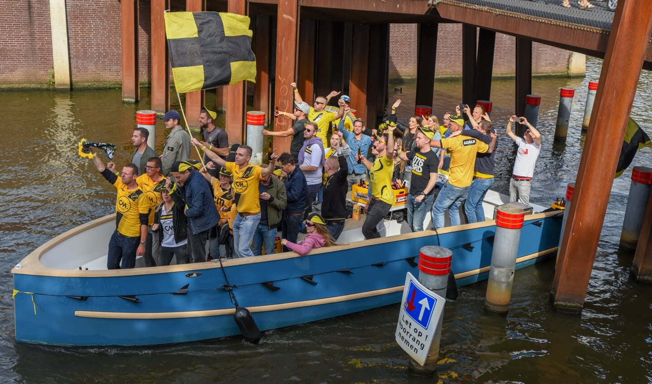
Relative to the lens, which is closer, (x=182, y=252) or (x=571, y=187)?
(x=182, y=252)

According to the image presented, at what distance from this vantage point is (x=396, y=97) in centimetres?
2562

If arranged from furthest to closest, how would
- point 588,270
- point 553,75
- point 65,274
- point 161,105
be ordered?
point 553,75 > point 161,105 > point 588,270 > point 65,274

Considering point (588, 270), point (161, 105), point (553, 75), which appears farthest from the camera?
point (553, 75)

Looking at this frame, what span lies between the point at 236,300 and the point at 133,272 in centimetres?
121

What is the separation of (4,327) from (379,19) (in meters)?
10.7

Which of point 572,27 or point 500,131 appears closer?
point 572,27

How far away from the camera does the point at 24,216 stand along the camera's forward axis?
11.3 meters

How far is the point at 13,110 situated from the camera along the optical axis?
18922mm

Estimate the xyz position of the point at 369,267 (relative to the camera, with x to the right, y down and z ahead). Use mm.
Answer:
(557, 959, 8375)

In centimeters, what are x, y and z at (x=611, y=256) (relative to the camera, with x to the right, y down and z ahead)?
(470, 107, 1087)

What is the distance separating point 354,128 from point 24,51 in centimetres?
1481

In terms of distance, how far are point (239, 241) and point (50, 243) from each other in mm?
2192

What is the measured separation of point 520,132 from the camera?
699 inches

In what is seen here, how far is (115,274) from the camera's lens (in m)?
7.02

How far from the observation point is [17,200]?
475 inches

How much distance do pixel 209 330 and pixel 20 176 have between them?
7.73 m

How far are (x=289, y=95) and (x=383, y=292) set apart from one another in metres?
6.46

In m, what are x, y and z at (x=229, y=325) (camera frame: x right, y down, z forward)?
(-1.12, 1.56, 7.73)

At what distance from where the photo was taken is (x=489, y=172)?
9648 millimetres

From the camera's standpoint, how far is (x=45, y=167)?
14.1m

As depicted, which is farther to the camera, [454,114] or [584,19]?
[454,114]

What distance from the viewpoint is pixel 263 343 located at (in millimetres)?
7820
